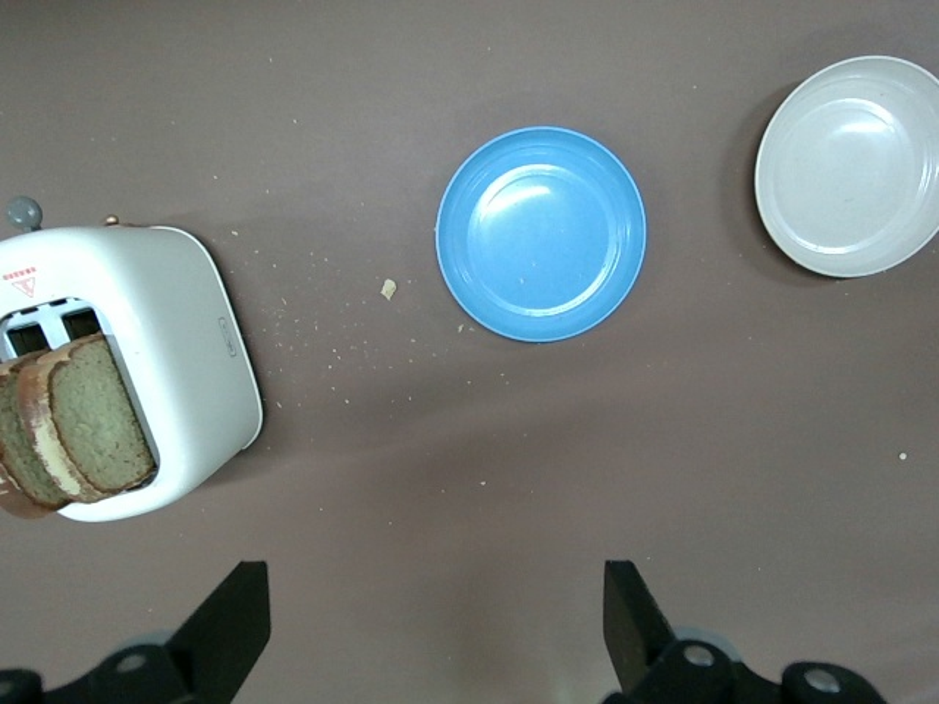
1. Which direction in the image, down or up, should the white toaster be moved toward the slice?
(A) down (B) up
(A)
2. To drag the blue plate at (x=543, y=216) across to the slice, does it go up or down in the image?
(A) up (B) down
(B)
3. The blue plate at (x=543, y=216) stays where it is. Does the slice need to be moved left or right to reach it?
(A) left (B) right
(B)
